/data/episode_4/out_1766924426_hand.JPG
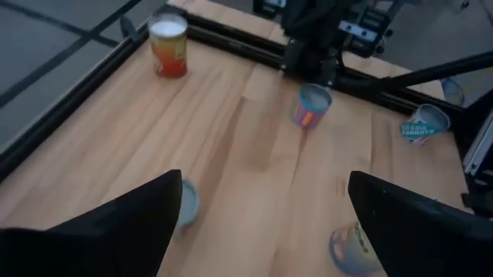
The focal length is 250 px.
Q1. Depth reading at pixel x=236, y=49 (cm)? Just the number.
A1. 58.2

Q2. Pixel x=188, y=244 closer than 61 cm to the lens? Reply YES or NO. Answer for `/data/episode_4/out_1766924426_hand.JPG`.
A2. YES

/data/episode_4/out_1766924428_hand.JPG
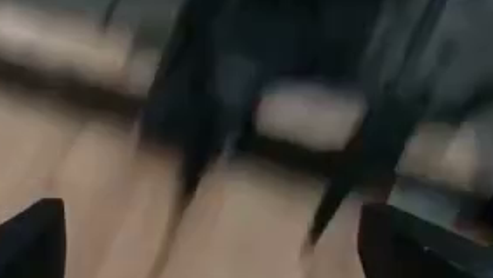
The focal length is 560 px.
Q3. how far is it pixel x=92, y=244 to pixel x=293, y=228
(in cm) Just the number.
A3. 21.6

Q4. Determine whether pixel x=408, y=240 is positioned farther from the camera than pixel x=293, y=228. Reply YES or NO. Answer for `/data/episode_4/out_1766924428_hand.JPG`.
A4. NO

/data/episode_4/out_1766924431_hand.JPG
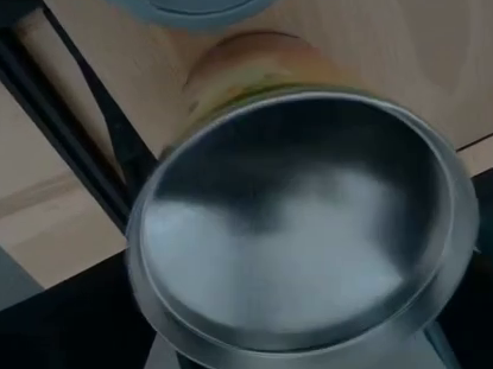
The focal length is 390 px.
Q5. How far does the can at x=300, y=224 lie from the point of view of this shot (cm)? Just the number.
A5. 8.7

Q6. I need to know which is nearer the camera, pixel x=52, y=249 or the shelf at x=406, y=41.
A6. shelf at x=406, y=41

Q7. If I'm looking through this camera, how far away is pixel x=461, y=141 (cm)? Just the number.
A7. 17.5

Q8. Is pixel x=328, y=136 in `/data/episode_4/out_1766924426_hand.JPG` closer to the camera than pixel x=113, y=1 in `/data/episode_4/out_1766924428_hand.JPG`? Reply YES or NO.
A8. YES

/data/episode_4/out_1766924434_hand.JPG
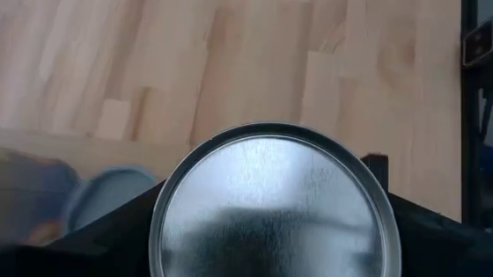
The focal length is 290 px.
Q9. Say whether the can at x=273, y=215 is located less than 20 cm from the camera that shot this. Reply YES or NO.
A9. YES

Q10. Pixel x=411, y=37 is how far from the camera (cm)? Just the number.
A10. 39.7

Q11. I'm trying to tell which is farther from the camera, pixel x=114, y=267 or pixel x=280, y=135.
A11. pixel x=280, y=135

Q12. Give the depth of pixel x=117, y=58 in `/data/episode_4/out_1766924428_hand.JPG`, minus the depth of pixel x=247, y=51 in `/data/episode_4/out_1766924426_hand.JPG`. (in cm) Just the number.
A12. 21.3

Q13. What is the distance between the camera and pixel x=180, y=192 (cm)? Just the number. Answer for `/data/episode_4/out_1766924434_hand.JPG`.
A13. 8.3

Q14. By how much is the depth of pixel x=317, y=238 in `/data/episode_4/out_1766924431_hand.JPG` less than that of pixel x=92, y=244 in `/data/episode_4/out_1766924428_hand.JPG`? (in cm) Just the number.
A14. 45.2

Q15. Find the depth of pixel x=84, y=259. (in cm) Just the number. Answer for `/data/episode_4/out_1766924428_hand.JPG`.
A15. 52.3

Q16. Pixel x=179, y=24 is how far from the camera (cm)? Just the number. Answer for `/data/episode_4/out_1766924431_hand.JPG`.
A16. 9.3

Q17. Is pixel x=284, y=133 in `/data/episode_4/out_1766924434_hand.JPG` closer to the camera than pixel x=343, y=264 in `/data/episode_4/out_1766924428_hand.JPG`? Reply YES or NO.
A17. YES

